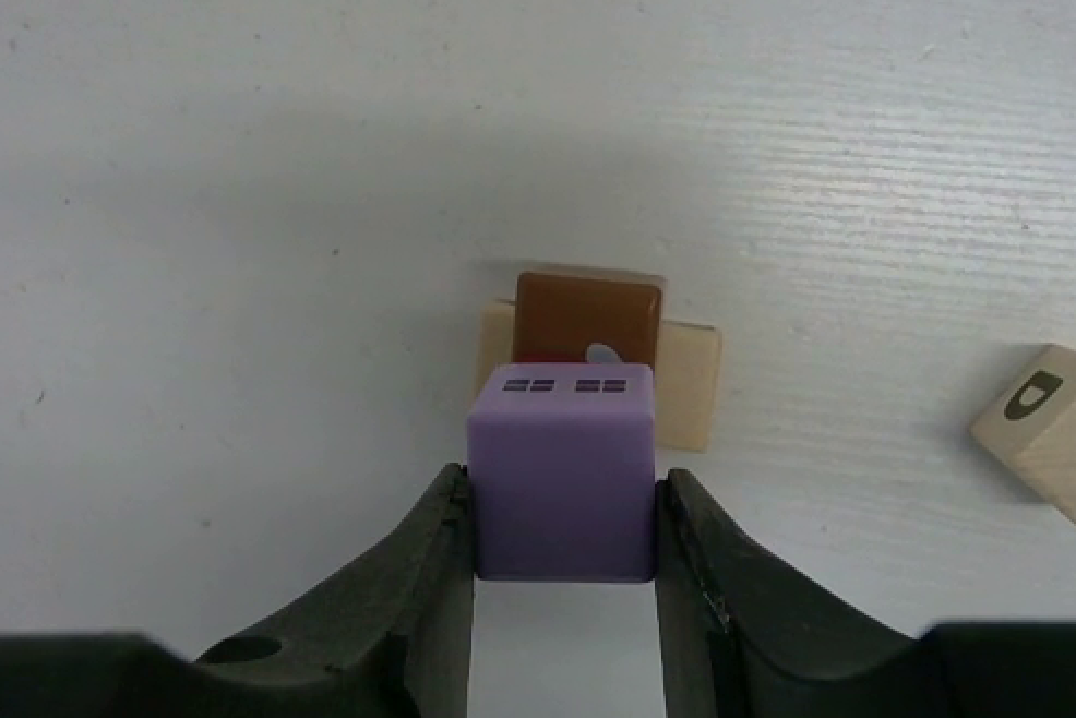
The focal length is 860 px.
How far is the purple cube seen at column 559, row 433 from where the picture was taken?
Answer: About 13.4cm from the camera.
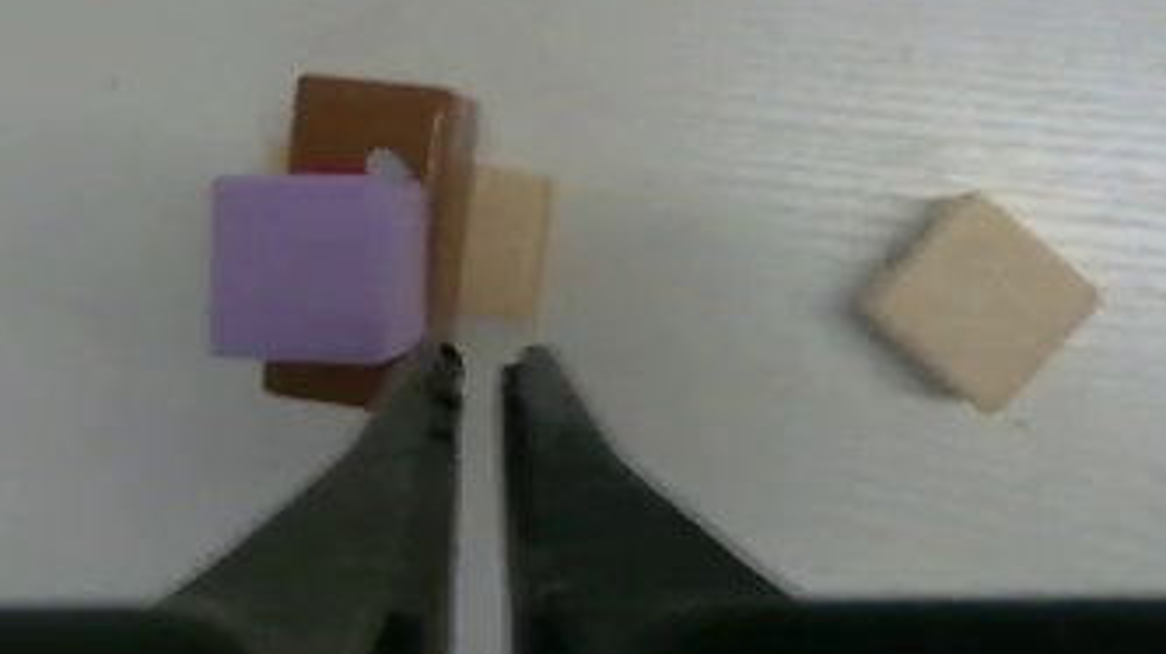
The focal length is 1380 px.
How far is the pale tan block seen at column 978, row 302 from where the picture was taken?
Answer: About 24.5cm from the camera.
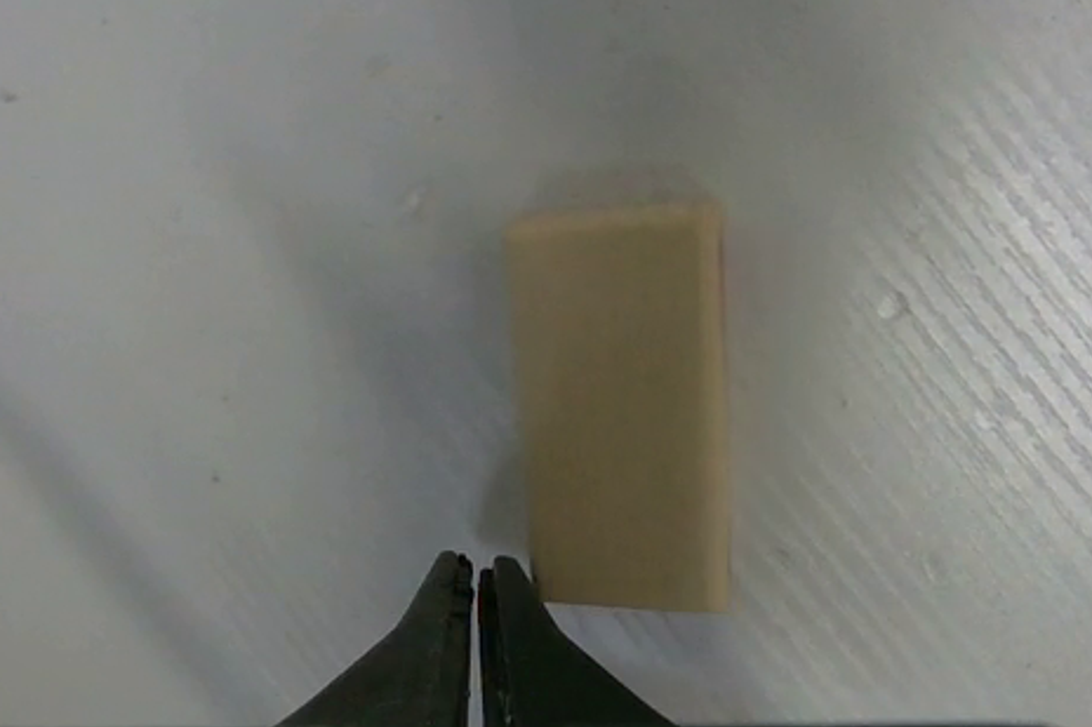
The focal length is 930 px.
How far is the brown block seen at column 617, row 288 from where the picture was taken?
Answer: About 12.9cm from the camera.
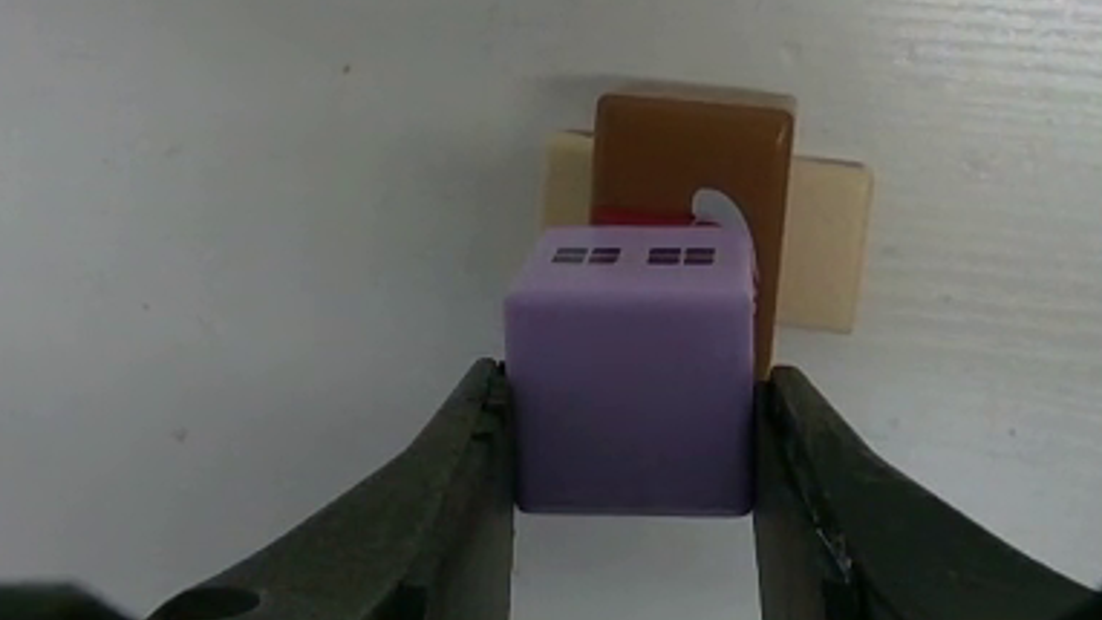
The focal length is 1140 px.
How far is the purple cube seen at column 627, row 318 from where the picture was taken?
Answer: About 13.4cm from the camera.
